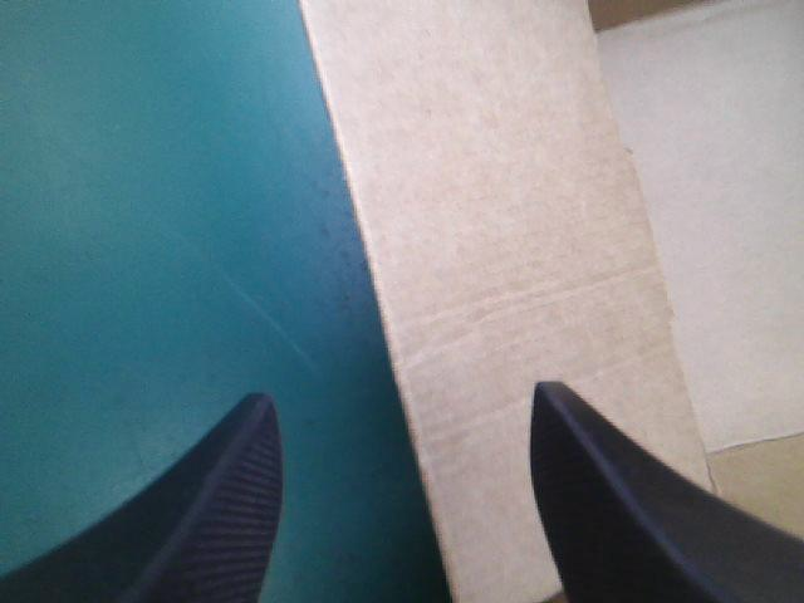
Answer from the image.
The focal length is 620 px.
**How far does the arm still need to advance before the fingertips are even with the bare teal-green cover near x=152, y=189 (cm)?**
16.8

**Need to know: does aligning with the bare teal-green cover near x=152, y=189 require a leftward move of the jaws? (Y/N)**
Y

